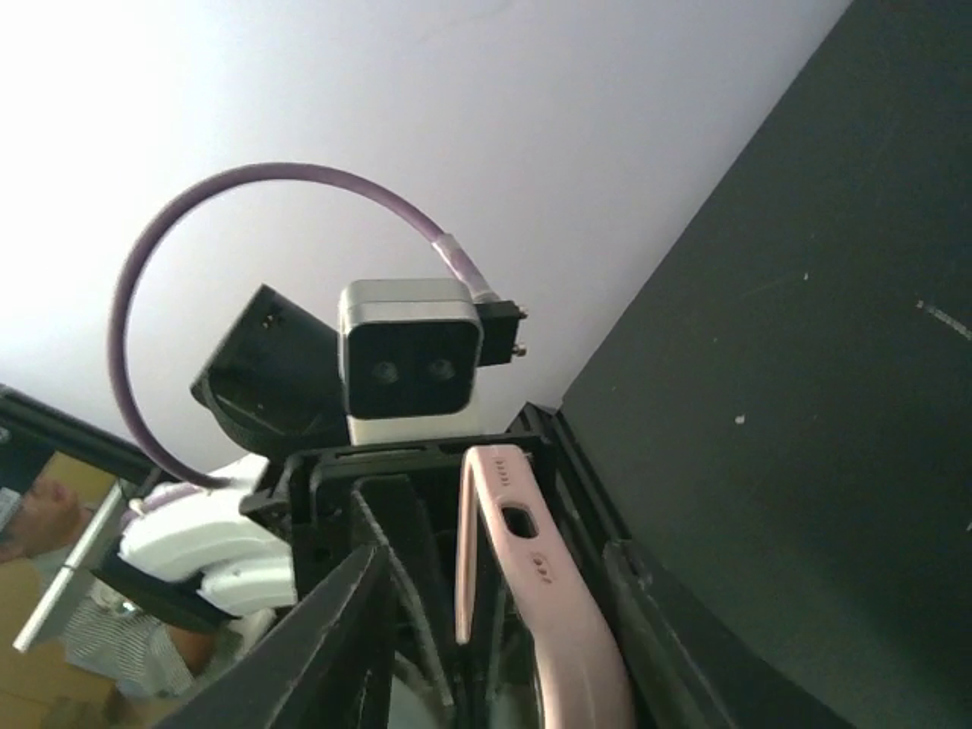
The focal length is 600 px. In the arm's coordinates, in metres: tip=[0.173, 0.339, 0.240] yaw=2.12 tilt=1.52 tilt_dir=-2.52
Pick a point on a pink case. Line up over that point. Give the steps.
Pink case: pixel (582, 676)
Going straight down, the gripper lands at: (497, 573)
Offset right in the image ≈ 0.009 m
Offset up in the image ≈ -0.020 m
Image right, in the arm's axes = (cos(yaw), sin(yaw)) = (cos(2.12), sin(2.12)) = (-0.522, 0.853)
Image up, in the arm's axes = (-sin(yaw), cos(yaw)) = (-0.853, -0.522)
Move = offset right × image right + offset up × image up = 0.009 × (-0.522, 0.853) + (-0.020) × (-0.853, -0.522) = (0.012, 0.018) m
Goal = tip + move = (0.173, 0.339) + (0.012, 0.018) = (0.185, 0.357) m
Distance to move = √(0.012² + 0.018²) = 0.022 m
Lined up before the move (within 0.02 m)? 0.022 ≥ 0.02, so no
